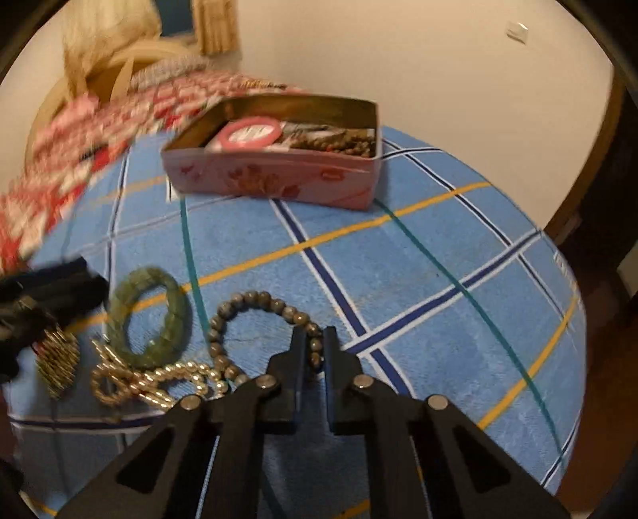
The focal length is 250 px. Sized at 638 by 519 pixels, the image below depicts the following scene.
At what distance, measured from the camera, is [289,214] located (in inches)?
7.33

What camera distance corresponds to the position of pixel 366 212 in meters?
0.188

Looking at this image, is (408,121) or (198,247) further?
(408,121)

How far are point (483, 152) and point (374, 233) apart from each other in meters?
1.106

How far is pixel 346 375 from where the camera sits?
8.6 centimetres

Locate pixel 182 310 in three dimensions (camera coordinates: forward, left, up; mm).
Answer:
(134, 80, -23)

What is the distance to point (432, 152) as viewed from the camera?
0.810ft

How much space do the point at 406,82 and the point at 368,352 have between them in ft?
4.607

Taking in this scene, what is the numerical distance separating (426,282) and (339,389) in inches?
3.97

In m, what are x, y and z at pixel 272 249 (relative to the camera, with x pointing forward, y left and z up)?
(0.166, 0.027, 0.016)

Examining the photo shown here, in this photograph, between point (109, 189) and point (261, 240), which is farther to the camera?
point (109, 189)

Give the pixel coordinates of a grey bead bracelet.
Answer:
(259, 315)

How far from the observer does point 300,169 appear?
173 millimetres

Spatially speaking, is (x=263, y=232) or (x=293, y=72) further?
(x=293, y=72)

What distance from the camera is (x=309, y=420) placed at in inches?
3.96

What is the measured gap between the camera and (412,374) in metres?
0.113

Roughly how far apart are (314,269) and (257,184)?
93mm

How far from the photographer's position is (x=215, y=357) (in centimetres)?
11.6
